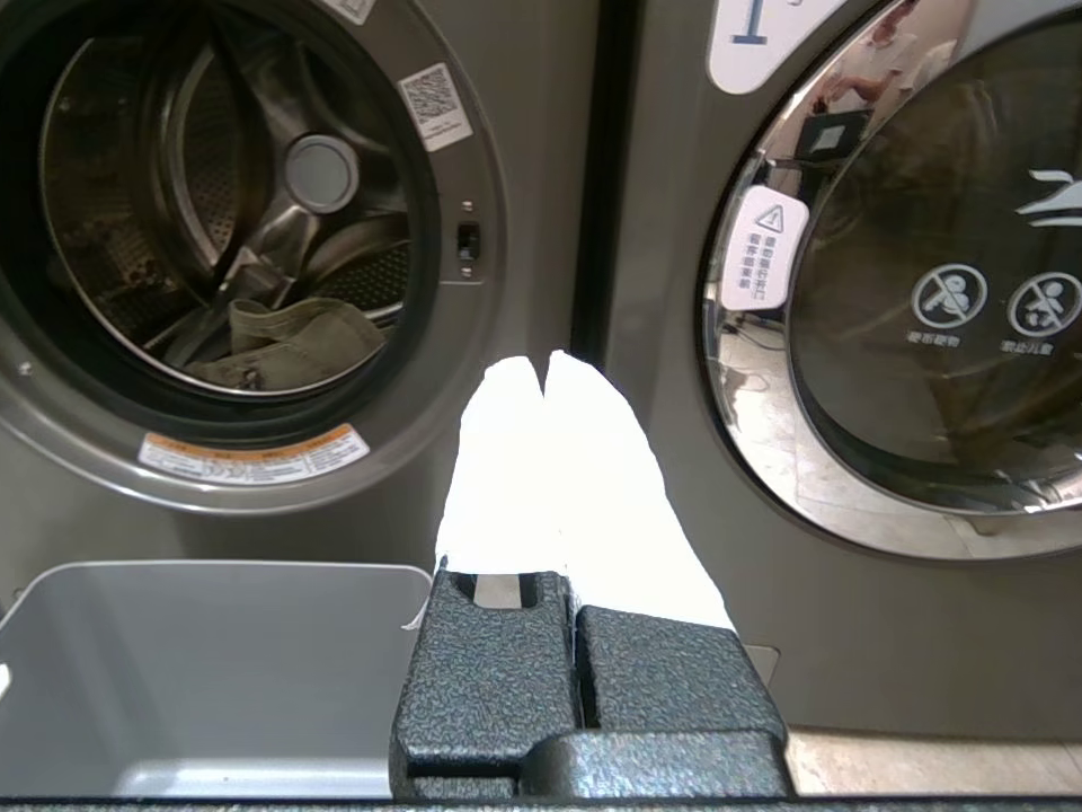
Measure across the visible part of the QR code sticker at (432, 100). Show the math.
Actual size ≈ 5.7 cm
Endpoints: (420, 71), (451, 143)
Apparent size = √((451 - 420)² + (143 - 71)²) = 78 px
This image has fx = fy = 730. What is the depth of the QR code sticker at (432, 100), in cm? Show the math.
Distance from the camera = focal length · actual size / apparent size = 730 · 5.7 / 78 = 53.3 cm
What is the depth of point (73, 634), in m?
0.70
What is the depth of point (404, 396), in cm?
68.7
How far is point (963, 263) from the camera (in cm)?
57.3
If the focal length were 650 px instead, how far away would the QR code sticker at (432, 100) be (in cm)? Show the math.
Distance from the camera = focal length · actual size / apparent size = 650 · 5.7 / 78 = 47.5 cm
